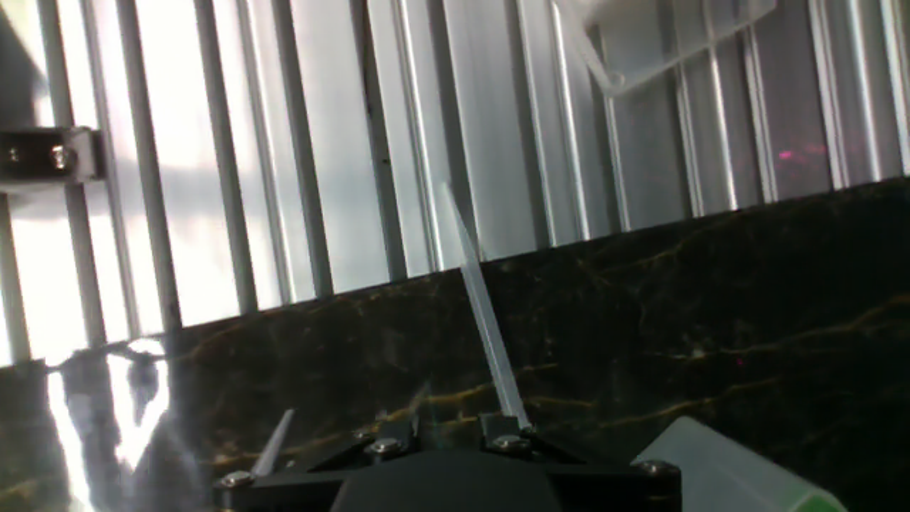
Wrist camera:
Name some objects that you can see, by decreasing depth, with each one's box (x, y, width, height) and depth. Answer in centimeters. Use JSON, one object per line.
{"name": "metal bracket", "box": [0, 127, 101, 66], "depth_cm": 31.4}
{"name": "translucent plastic container", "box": [637, 418, 209, 94], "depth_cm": 27.3}

